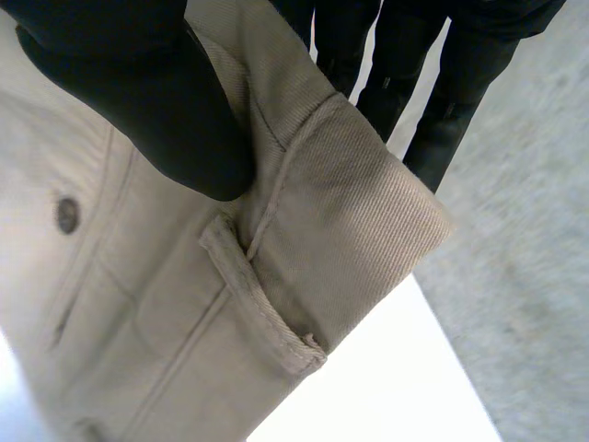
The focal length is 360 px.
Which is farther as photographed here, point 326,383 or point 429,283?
point 429,283

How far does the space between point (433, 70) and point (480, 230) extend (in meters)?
0.292

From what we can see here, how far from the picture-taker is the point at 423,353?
0.589m

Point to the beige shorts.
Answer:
(304,239)

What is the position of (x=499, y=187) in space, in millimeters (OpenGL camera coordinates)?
(338, 50, -585)

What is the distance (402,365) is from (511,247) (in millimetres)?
260

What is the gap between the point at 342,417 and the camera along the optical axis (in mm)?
411

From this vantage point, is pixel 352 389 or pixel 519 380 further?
pixel 519 380

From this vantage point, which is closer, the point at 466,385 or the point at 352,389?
the point at 352,389

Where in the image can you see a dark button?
(67,215)

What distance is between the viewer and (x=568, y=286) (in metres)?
0.537

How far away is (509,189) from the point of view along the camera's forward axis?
57.6 cm

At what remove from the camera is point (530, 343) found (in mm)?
575

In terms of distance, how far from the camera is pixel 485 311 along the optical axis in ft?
2.021

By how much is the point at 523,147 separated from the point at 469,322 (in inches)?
12.08

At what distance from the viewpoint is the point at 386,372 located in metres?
0.501

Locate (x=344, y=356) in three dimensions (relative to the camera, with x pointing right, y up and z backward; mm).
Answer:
(68, -177, -460)

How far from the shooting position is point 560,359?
551 millimetres

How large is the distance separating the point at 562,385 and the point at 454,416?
0.567ft
